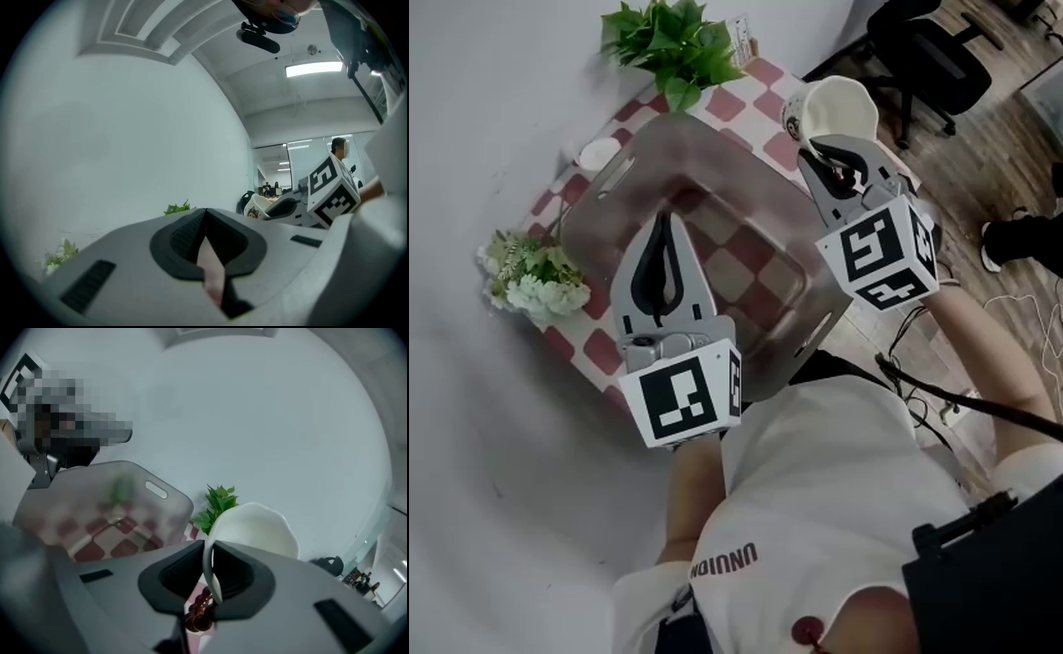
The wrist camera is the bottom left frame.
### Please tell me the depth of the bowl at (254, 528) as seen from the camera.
Roughly 12.3 cm

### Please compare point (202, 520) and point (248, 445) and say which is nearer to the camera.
Point (202, 520)

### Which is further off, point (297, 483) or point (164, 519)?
Point (297, 483)

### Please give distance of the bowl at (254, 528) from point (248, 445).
Roughly 40.8 cm

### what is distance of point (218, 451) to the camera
Roughly 45.0 cm

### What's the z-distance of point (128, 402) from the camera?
Roughly 43.1 cm

